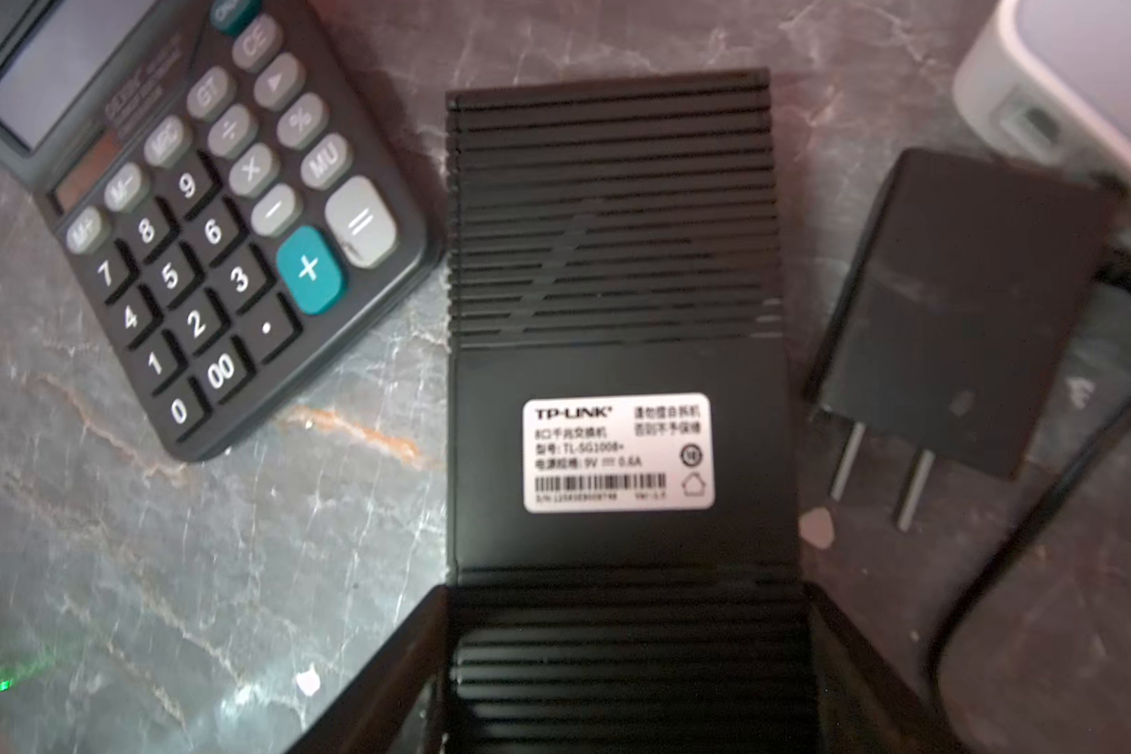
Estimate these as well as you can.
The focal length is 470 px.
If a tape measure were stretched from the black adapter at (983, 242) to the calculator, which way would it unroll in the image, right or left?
left

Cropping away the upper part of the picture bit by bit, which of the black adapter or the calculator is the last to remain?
the black adapter

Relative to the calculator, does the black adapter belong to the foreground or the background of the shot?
the foreground

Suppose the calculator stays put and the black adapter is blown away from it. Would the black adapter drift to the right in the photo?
yes

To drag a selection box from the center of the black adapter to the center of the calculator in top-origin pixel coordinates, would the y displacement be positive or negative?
negative

